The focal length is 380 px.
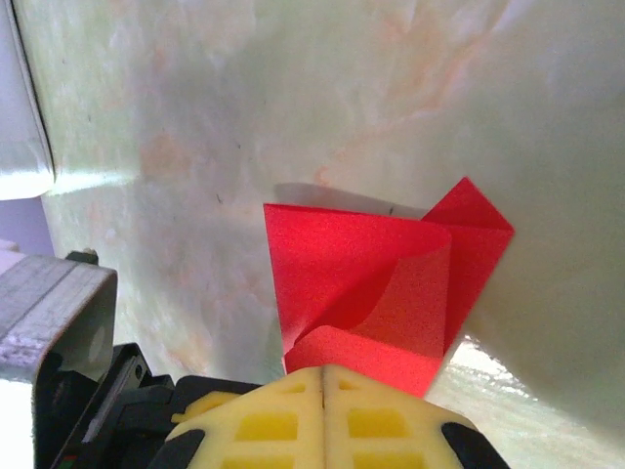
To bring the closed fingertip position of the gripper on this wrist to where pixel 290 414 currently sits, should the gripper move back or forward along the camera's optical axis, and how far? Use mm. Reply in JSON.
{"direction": "back", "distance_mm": 23}

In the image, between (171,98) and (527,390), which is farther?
(171,98)

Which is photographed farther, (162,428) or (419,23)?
(162,428)

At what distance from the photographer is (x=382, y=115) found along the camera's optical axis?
0.330 ft

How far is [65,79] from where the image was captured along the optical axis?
305 millimetres

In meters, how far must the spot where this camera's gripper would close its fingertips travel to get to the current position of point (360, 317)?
0.029

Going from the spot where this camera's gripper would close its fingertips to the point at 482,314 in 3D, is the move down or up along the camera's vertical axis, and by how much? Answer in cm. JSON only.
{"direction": "up", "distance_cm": 1.7}

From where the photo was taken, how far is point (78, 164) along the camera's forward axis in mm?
333

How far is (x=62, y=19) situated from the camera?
0.913ft

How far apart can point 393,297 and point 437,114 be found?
5.0 centimetres

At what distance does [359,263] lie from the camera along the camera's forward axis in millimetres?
112

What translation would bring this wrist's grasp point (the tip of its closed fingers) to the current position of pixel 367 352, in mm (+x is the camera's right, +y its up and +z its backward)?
(15, 0, -26)

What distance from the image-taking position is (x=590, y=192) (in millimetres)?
71

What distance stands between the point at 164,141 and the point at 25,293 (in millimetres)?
126

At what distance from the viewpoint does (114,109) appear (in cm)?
24.1

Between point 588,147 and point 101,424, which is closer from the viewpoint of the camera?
point 588,147

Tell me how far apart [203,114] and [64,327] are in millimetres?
107

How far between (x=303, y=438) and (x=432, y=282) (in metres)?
0.053

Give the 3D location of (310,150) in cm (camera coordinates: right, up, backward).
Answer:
(-0.2, 2.7, -12.3)

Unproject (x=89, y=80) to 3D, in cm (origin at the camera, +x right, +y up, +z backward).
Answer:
(-15.9, 10.9, -26.4)

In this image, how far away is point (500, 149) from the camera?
81mm

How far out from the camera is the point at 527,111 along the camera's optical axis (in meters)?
0.076

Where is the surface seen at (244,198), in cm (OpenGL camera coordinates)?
(-2.9, 1.5, -15.6)

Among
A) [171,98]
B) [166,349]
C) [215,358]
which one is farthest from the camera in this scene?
[166,349]

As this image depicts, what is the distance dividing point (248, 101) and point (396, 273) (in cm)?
8.4

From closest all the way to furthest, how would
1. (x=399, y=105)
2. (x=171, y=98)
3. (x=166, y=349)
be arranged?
(x=399, y=105) < (x=171, y=98) < (x=166, y=349)

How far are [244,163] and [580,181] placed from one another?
0.370 feet
